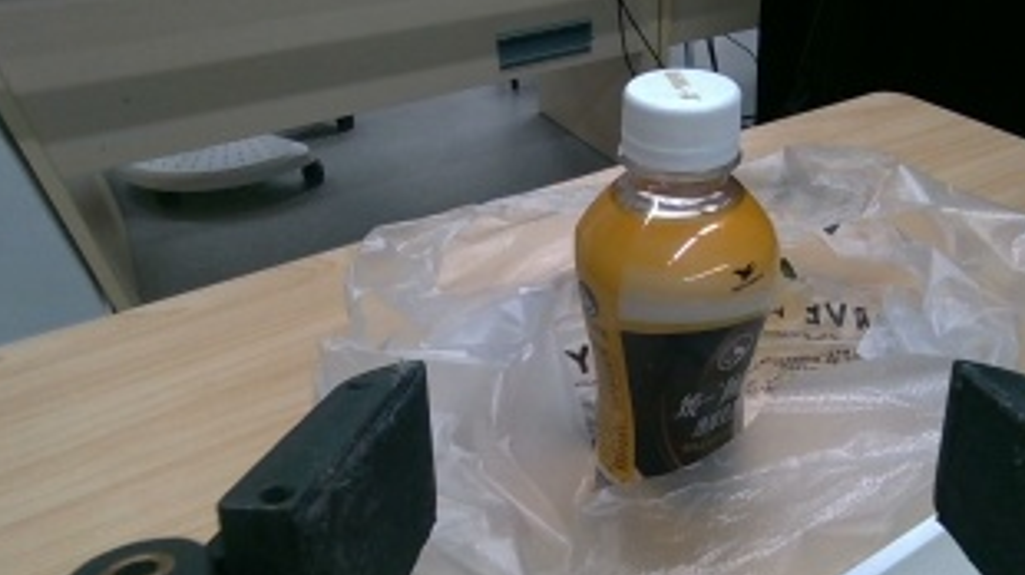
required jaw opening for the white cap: 1 inch
